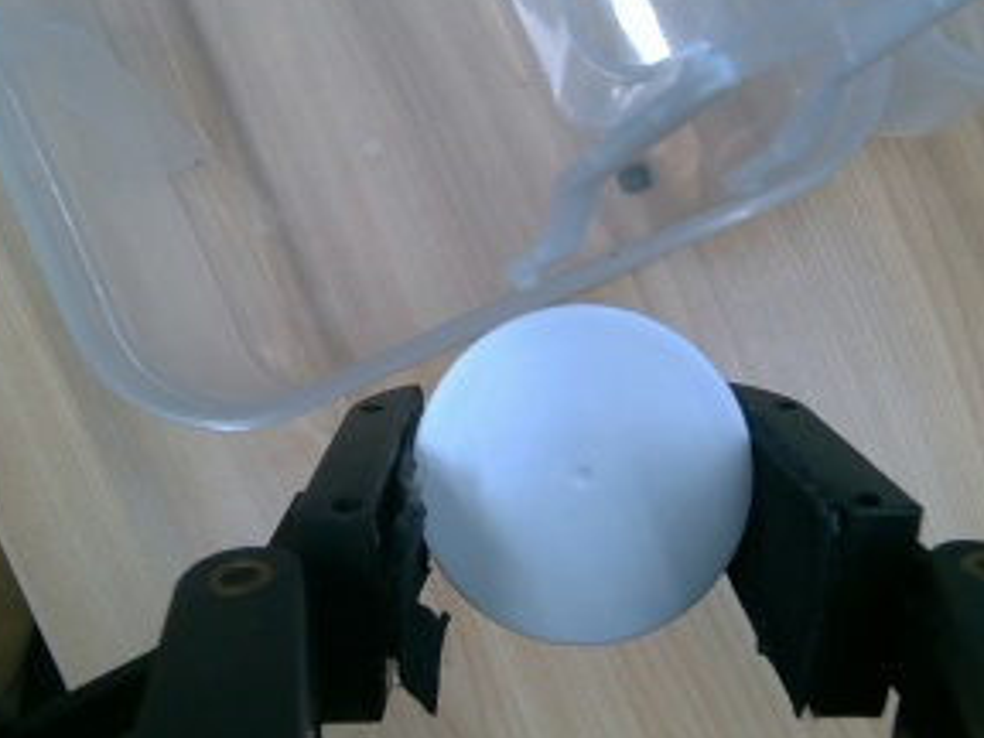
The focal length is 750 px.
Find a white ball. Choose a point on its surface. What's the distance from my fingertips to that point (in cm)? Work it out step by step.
Where the fingertips would meet: pixel (566, 433), depth ≈ 11.2 cm
White ball: pixel (582, 449), depth ≈ 8.4 cm
Ahead = object depth - fingertip depth = 8.4 - 11.2 = -2.8 cm
Right of the fingertips ≈ 0.0 cm
Down from the fingertips ≈ 0.0 cm
Distance = √(ahead² + right² + down²) = √((-2.8)² + 0.0² + 0.0²) = 2.8 cm
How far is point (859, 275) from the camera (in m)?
0.27
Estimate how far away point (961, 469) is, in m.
0.27
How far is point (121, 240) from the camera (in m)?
0.25
